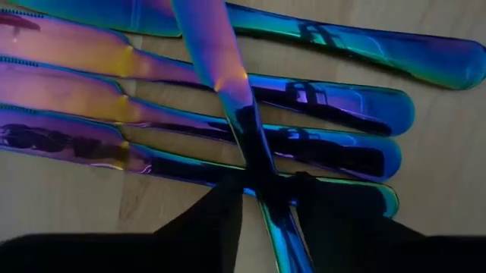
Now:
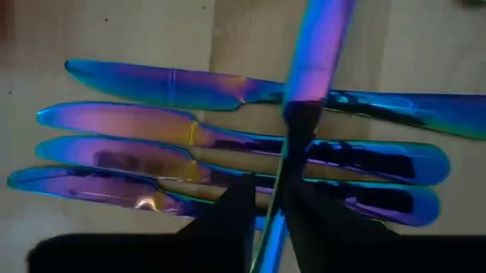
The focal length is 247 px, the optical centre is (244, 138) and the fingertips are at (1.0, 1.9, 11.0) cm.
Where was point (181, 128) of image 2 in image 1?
[113, 54]
